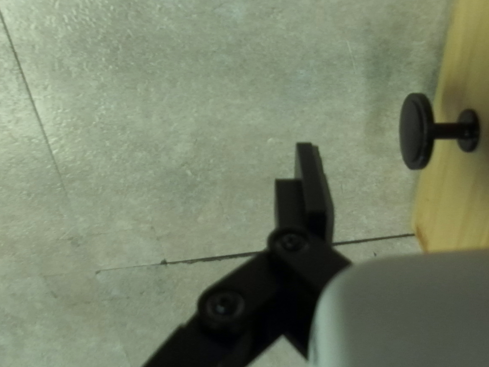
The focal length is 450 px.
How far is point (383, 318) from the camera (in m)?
0.070
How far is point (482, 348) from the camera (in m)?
0.064
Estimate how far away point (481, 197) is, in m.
0.169
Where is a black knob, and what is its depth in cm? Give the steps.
Pixel: (419, 130)
Opposite edges: (400, 131), (479, 131)
Size in pixels = 479 − 400 = 79 px
Physical size ≈ 3.0 cm
Distance from the camera = focal length × physical size ÷ size in pixels = 450 × 3.0 ÷ 79 = 17.1 cm
